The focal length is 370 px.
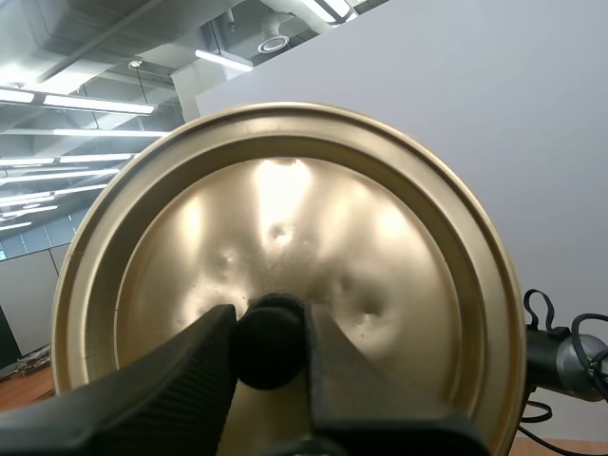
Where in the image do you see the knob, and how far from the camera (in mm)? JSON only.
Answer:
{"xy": [271, 352], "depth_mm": 116}

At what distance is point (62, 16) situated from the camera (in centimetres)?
240.8

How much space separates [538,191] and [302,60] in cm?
45.7

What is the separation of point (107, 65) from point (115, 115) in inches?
43.97

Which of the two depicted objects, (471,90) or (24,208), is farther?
(24,208)

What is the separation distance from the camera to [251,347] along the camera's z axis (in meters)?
0.116

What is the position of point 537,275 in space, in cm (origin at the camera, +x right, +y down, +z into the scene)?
(36.3, 7.8, 58.8)

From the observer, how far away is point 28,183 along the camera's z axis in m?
4.125

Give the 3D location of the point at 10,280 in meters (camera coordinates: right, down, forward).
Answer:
(-1.742, 0.311, 2.125)

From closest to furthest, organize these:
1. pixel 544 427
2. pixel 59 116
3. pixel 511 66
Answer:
1. pixel 511 66
2. pixel 544 427
3. pixel 59 116

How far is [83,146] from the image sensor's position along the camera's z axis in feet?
13.929

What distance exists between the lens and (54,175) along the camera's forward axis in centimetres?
423.2

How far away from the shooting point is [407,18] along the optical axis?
1.944 feet

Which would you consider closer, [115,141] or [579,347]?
[579,347]

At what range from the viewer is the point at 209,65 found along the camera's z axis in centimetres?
372.0

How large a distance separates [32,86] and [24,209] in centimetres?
158.5

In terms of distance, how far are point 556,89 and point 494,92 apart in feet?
0.266

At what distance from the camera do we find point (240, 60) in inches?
142.36
